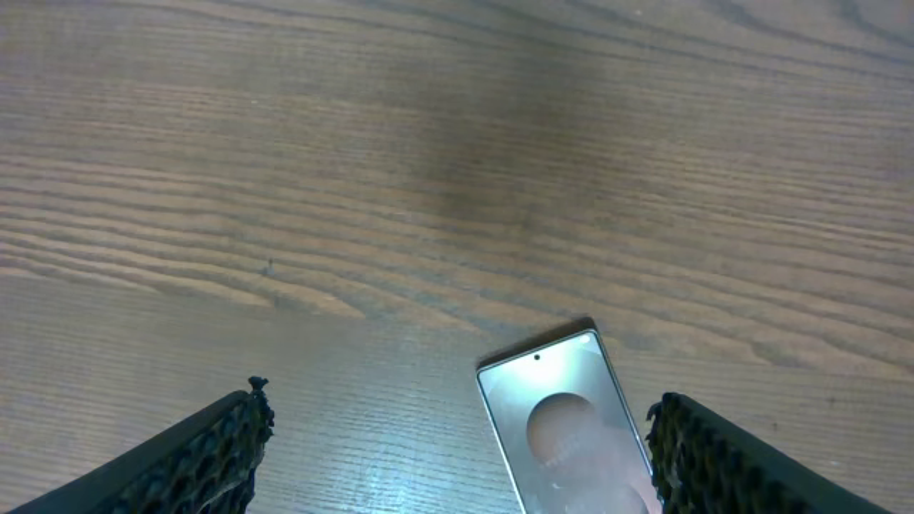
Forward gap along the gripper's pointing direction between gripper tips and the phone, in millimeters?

133 millimetres

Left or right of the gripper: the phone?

Right

